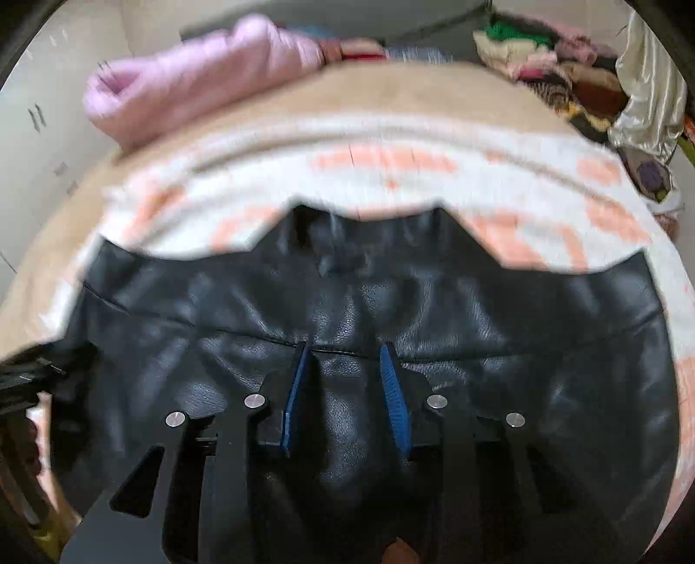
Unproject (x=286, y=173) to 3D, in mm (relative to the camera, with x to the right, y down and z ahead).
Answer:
(-71, -133, 294)

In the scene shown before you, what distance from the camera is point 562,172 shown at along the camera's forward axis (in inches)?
10.36

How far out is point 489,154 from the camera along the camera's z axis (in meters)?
0.292

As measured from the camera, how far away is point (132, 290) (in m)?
0.155

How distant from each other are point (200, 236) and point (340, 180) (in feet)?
0.529

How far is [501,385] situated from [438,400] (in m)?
0.065

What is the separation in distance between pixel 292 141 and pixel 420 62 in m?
1.166

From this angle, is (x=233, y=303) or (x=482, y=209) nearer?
(x=233, y=303)

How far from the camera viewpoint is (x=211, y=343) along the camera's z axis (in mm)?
133

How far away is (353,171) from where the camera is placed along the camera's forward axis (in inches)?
11.12

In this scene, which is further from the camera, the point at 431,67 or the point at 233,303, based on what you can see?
the point at 431,67

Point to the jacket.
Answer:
[543,348]

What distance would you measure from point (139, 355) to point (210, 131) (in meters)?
0.584

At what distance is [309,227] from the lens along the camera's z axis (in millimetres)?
195

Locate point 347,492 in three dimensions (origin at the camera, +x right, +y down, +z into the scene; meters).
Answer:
(0.000, 0.088, 0.088)

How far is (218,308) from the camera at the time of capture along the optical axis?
0.468ft

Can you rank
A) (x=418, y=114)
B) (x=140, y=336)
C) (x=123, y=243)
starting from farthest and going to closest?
(x=418, y=114)
(x=123, y=243)
(x=140, y=336)

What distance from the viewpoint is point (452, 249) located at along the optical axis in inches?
6.31
